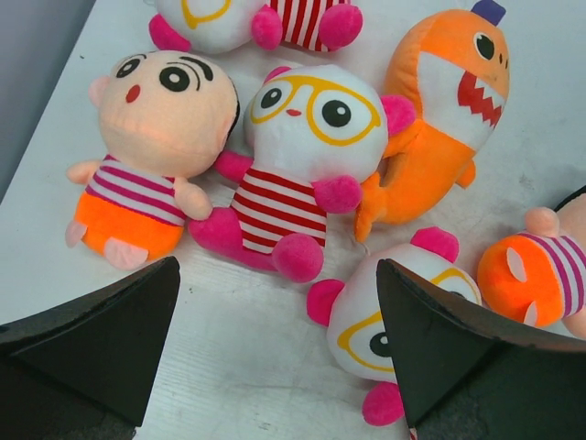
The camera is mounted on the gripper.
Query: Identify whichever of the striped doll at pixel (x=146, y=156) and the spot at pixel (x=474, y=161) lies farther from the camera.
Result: Probably the spot at pixel (x=474, y=161).
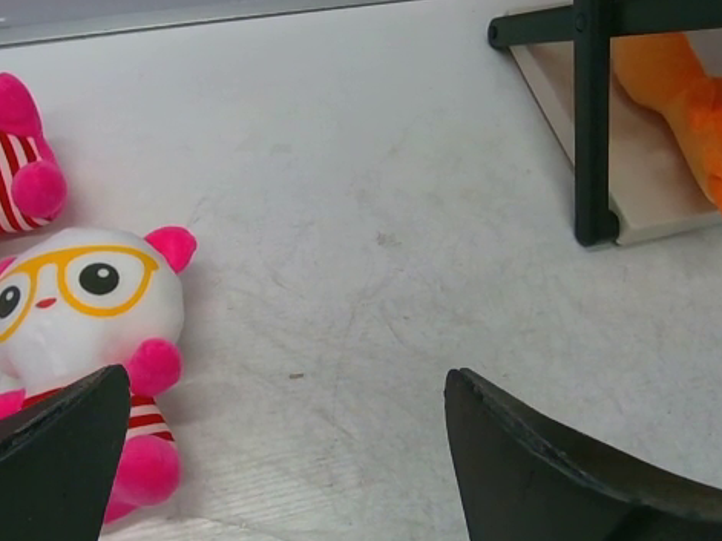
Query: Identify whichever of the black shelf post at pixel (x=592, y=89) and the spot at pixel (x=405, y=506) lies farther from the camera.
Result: Probably the black shelf post at pixel (x=592, y=89).
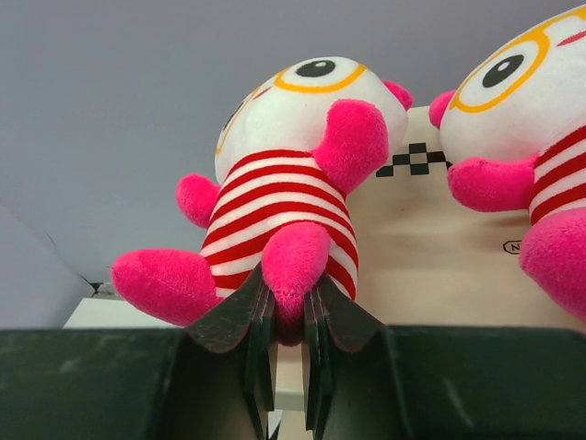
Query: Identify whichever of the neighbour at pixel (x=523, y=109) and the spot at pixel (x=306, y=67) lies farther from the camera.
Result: Probably the spot at pixel (x=306, y=67).
